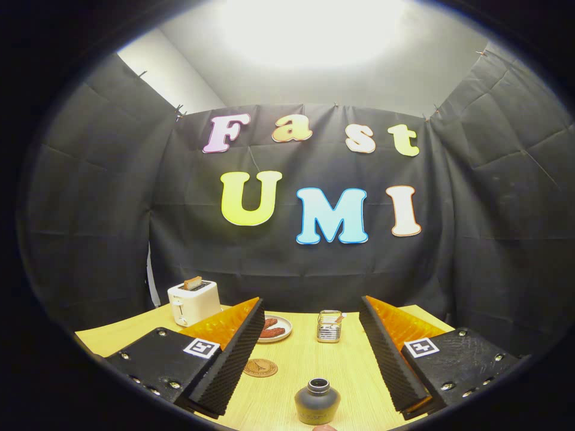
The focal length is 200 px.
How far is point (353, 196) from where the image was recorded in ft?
2.90

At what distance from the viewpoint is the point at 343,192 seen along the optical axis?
89.9 cm

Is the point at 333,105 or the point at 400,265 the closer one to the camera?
the point at 400,265

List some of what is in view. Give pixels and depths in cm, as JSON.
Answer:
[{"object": "white round plate", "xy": [288, 328], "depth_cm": 55.4}]

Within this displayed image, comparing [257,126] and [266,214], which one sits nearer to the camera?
[266,214]

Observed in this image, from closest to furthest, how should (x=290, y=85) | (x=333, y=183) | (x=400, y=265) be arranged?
1. (x=400, y=265)
2. (x=333, y=183)
3. (x=290, y=85)

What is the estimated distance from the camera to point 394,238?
2.630 feet

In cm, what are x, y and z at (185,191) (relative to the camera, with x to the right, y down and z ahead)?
(-63.2, -17.4, 108.5)

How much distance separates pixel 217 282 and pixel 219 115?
1284mm

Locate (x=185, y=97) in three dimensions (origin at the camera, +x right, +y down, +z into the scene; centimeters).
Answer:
(-114.9, -144.5, 151.5)

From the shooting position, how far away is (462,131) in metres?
0.61

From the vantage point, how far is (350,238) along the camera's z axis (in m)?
0.84

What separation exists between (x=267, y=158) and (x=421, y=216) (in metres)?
0.88

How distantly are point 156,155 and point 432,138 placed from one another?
6.119 ft

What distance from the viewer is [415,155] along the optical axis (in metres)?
0.88

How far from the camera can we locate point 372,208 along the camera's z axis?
0.86 m

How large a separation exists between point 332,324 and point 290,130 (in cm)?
112.1

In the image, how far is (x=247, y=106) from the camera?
1.19m
